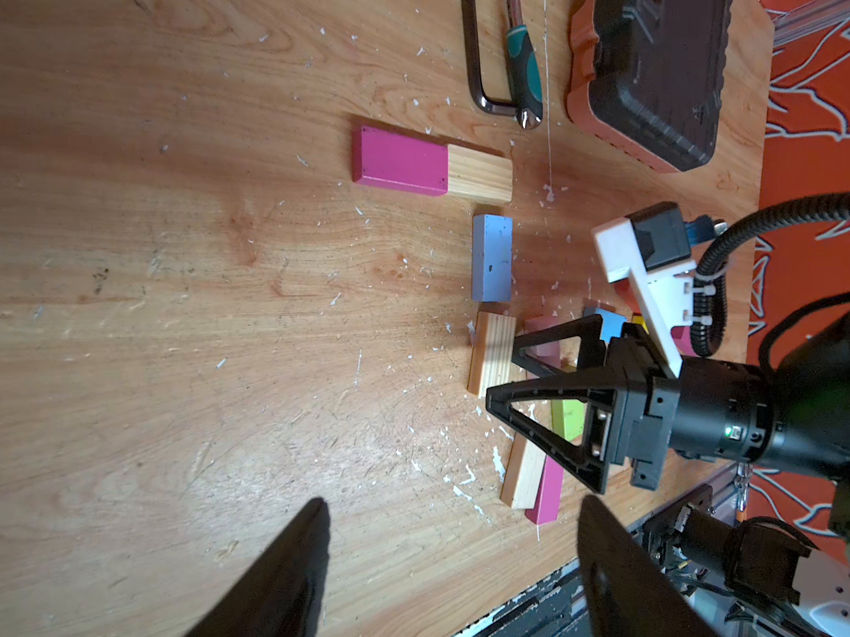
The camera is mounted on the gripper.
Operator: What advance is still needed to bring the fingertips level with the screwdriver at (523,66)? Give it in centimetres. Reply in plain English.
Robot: In the pointing direction, the distance still to close between the jaws and the screwdriver at (523,66) is 25.2 centimetres.
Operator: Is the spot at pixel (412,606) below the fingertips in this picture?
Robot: Yes.
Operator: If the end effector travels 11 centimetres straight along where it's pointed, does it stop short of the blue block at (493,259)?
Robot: yes
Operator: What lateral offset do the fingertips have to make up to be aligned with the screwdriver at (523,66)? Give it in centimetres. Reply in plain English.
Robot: The lateral shift required before the jaws line up with the screwdriver at (523,66) is 5.2 centimetres to the right.
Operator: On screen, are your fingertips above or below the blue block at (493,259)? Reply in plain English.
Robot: The fingertips appear below the blue block at (493,259) in the picture.
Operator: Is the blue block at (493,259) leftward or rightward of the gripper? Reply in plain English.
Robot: To bring the tool in line with the blue block at (493,259), nudge it right.
